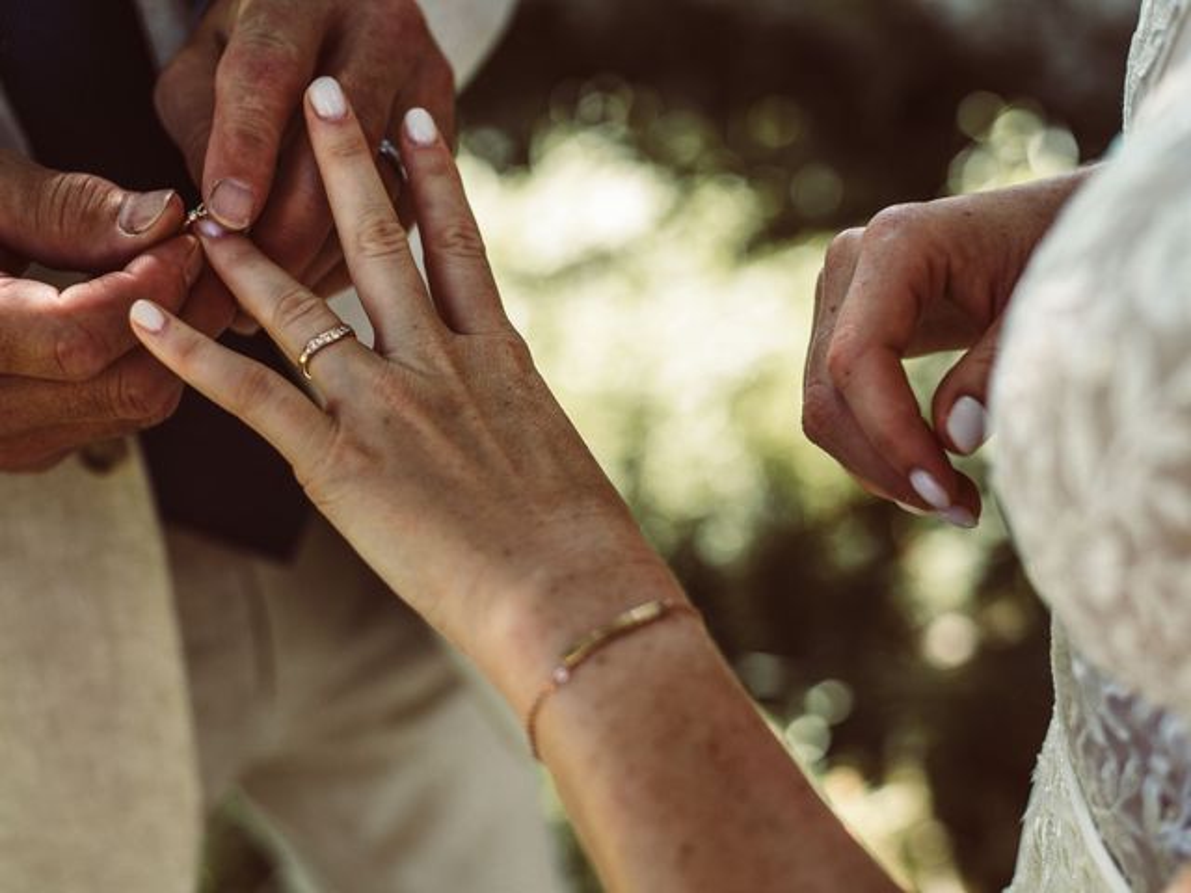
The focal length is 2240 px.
1. From where this photo was taken, how far away is the beaded bracelet at (596, 646) (centimeters)?
Close to 65.5 centimetres.
